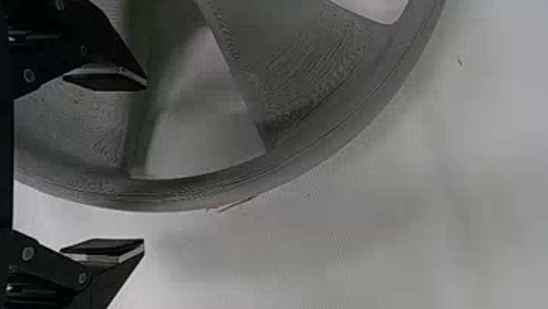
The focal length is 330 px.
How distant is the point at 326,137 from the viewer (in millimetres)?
142

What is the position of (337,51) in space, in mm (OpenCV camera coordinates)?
(33, -54, 171)

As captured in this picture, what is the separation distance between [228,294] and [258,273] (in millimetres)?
21

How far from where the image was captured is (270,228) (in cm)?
18.4

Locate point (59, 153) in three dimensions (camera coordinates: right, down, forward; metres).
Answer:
(-0.106, 0.000, 0.163)

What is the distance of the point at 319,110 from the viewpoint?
0.535 feet

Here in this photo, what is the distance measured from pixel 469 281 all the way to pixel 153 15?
234mm

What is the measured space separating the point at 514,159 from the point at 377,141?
0.076 meters

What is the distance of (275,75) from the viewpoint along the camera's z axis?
174 mm

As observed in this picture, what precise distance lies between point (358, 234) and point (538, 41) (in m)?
0.151

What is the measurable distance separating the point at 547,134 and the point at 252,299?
19.0 centimetres

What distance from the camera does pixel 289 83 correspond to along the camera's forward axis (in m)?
0.173

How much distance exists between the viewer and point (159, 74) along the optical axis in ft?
0.643

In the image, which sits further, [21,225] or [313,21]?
[21,225]

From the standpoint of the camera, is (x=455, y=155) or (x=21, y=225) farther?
(x=21, y=225)

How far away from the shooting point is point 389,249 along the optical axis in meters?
0.177

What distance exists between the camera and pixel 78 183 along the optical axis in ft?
0.502

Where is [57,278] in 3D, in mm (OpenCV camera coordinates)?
(-66, 38, 99)

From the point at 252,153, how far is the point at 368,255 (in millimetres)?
87

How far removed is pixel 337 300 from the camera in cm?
17.7
